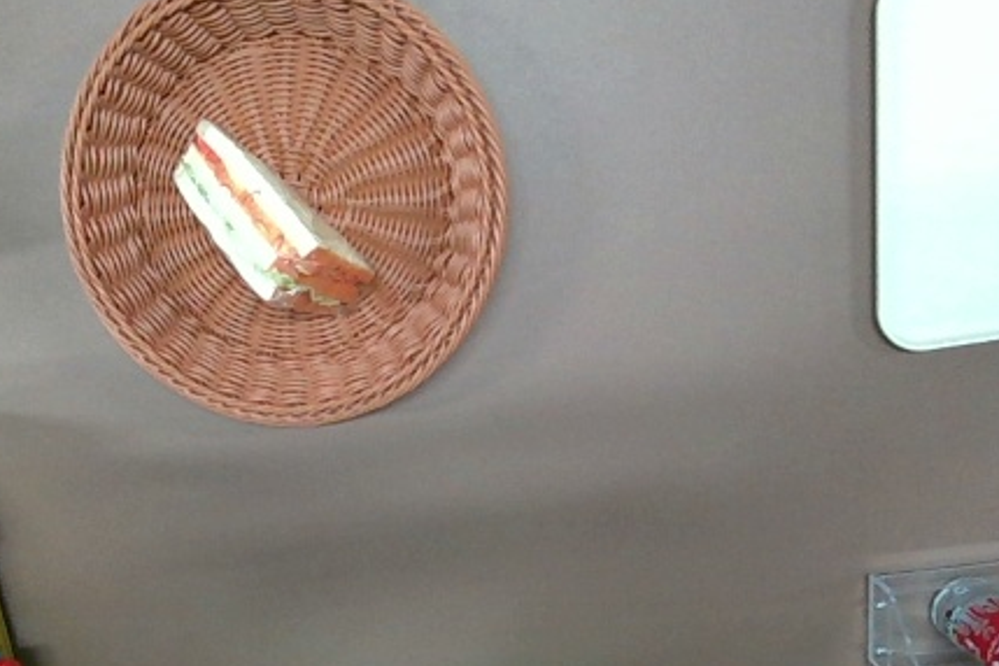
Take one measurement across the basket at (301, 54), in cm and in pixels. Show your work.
Actual span ≈ 28.9 cm
Edges: (87, 292), (480, 95)
Span in the image = √((480 − 87)² + (292 − 95)²) = 440 px
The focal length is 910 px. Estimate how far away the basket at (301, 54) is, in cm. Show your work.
Depth = focal length × actual span ÷ span in the image = 910 × 28.9 ÷ 440 = 59.8 cm
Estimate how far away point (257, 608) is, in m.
0.733
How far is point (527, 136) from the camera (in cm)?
62.4
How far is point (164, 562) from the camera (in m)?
0.723
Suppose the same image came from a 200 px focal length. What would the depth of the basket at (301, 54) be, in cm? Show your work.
Depth = focal length × actual span ÷ span in the image = 200 × 28.9 ÷ 440 = 13.1 cm
